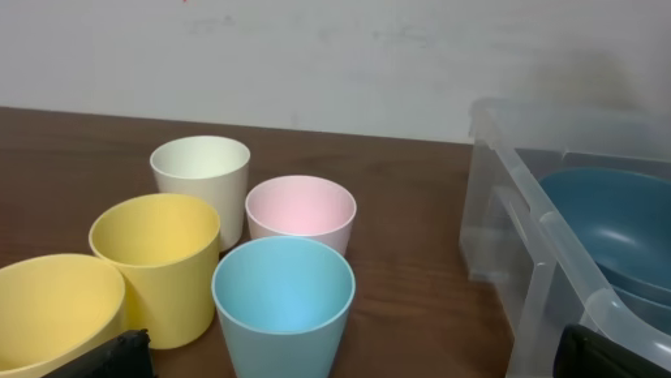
the yellow cup seen at (153, 236) lateral displacement from the jaws	14 cm to the left.
gripper advance needed to reach the pink cup seen at (297, 205)	23 cm.
tool tip to the blue cup seen at (283, 278)	18 cm.
the container seen at (607, 133) left/right of gripper	Right.
gripper advance to level with the yellow cup seen at (153, 236)	18 cm.
